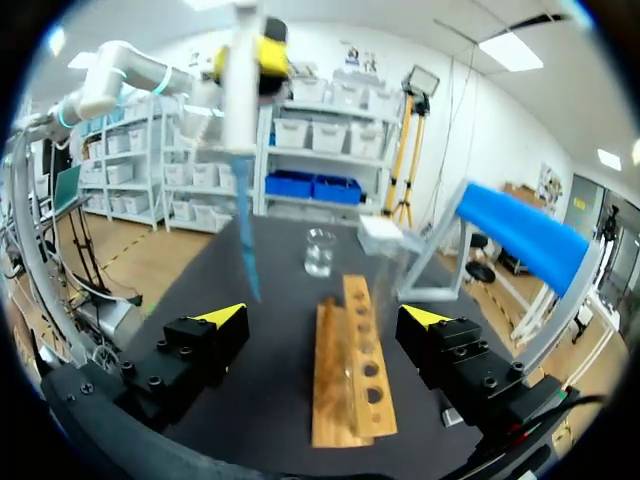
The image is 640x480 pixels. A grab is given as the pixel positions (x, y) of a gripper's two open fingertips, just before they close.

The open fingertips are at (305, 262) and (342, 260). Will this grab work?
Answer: No

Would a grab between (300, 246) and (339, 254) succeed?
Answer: Yes

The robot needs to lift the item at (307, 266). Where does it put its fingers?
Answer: [[302, 245], [339, 250]]

